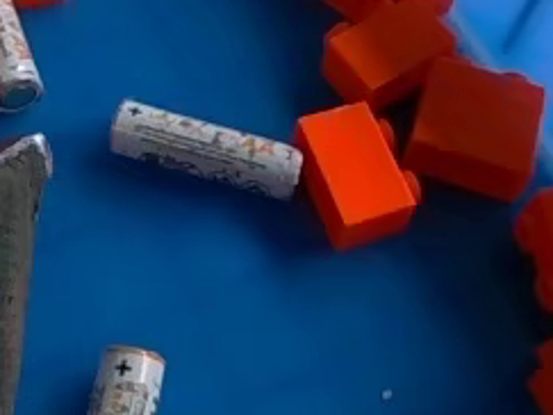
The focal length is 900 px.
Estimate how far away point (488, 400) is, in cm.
18.9
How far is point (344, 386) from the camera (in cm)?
18.9
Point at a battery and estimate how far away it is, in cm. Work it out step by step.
Pixel: (149, 135)
Edges: (112, 123), (298, 176)
Span in pixels = sqrt((298 - 112)^2 + (176 - 123)^2) = 193 px
True span: about 4.5 cm
Distance = focal length * true span / span in pixels = 900 * 4.5 / 193 = 21.0 cm
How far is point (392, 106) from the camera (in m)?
0.229
